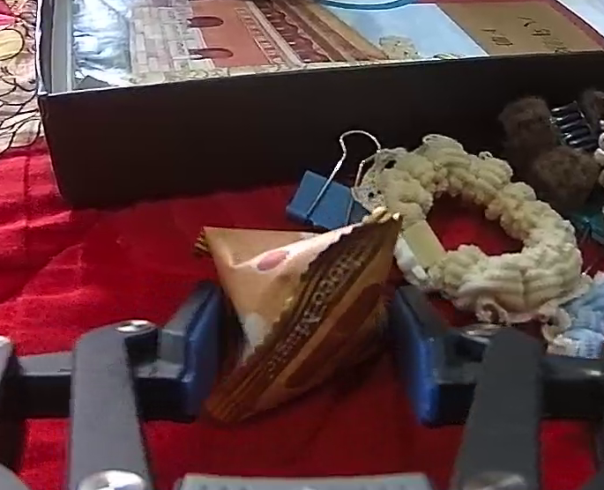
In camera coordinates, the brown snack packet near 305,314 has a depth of 0.132 meters.
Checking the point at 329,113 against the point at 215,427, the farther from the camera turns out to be the point at 329,113.
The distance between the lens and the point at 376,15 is 0.296 meters.
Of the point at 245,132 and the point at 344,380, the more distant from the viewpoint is the point at 245,132.
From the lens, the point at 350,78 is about 0.190 meters away.
